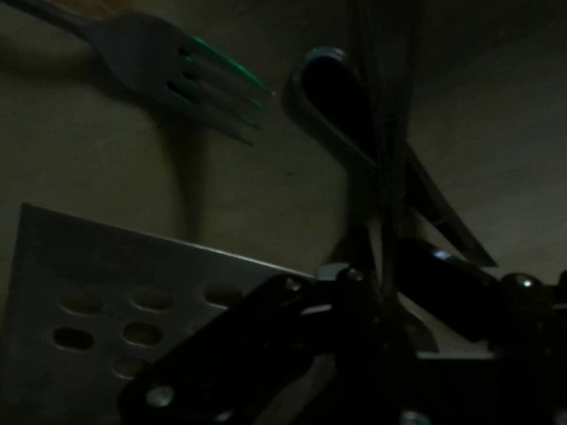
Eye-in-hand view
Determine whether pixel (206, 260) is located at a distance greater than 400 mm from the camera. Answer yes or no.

no

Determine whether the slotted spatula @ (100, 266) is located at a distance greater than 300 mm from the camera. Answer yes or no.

no

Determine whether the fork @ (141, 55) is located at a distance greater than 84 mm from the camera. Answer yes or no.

yes

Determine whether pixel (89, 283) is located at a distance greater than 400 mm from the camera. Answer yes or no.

no

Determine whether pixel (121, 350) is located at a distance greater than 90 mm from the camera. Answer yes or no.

yes

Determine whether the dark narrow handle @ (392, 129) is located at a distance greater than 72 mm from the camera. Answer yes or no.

yes

